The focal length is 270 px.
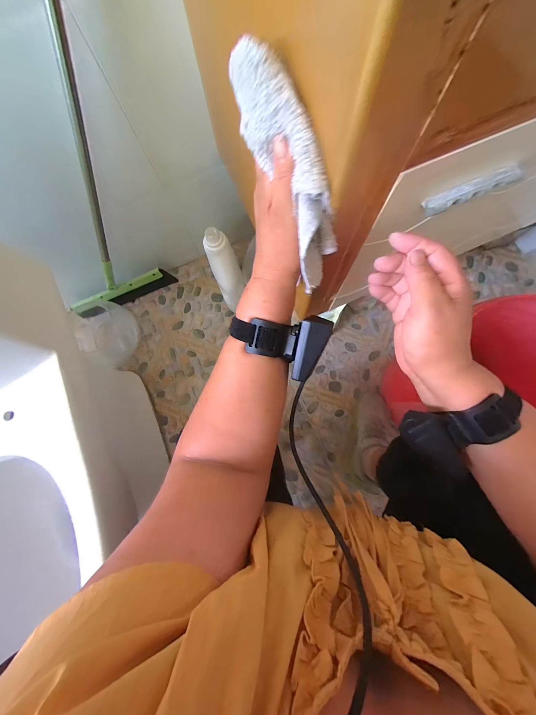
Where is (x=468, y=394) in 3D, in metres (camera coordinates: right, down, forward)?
(0.181, 0.034, 0.241)

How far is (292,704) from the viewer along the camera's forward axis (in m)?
0.134

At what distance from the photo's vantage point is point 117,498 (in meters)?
0.474

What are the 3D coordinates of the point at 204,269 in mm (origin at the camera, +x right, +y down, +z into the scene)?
(-215, -295, 898)

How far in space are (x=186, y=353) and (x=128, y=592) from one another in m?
0.745

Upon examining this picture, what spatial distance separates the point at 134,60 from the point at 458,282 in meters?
0.595

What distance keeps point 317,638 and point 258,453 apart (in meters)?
0.136

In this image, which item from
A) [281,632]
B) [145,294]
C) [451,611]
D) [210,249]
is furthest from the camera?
[145,294]

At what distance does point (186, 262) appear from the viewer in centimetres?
89.7

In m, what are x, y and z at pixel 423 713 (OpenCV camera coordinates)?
(0.090, 0.206, 0.155)

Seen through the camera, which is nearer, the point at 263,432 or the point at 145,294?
the point at 263,432

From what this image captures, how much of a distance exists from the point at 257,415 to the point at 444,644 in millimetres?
205

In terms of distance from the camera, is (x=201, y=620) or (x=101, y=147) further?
(x=101, y=147)

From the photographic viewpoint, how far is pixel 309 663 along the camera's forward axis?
0.153m

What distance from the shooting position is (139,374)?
86.0 cm

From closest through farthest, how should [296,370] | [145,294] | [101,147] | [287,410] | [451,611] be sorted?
1. [451,611]
2. [296,370]
3. [101,147]
4. [287,410]
5. [145,294]

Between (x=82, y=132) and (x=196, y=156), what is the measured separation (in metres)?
0.241

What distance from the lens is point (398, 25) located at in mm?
120

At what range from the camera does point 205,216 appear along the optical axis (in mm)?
773

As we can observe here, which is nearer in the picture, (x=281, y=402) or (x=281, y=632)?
(x=281, y=632)

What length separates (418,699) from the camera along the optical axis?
0.161m

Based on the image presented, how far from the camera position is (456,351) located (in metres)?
0.238

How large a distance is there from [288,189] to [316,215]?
33 mm
